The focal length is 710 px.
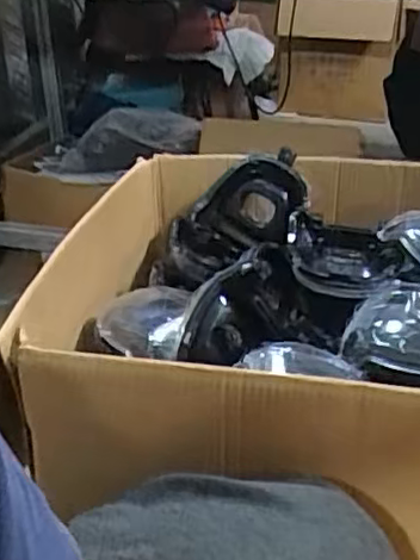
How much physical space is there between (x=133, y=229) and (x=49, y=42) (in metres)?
1.020

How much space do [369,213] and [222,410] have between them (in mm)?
497

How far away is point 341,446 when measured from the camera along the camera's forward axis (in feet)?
1.740

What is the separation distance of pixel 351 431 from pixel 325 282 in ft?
0.767

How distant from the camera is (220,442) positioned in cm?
54.9

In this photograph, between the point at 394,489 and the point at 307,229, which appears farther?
the point at 307,229

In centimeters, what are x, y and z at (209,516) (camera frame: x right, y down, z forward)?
(0.0, 15.7, 46.9)

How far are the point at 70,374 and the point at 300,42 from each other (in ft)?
6.596

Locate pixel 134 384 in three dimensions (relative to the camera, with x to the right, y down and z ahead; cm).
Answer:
(-5.7, 7.9, 53.7)

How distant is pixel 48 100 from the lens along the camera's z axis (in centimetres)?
188.1

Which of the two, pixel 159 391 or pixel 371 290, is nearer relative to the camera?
pixel 159 391

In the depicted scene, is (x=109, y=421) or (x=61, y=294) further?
(x=61, y=294)

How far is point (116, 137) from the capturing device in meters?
1.522

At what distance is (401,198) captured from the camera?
35.96 inches

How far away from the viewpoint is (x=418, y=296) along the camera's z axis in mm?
706

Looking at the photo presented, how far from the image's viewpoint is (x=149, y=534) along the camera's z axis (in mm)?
459

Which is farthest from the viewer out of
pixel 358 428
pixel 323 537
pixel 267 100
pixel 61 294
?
pixel 267 100

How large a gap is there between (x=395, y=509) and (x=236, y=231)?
44.5cm

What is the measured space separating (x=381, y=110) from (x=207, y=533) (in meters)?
2.171

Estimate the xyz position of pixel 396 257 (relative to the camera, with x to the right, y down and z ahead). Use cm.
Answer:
(20.5, -2.4, 77.2)

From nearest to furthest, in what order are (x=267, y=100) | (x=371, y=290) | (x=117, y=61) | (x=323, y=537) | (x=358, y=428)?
(x=323, y=537) < (x=358, y=428) < (x=371, y=290) < (x=117, y=61) < (x=267, y=100)

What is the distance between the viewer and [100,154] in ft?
4.977

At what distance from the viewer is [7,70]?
1.844 m
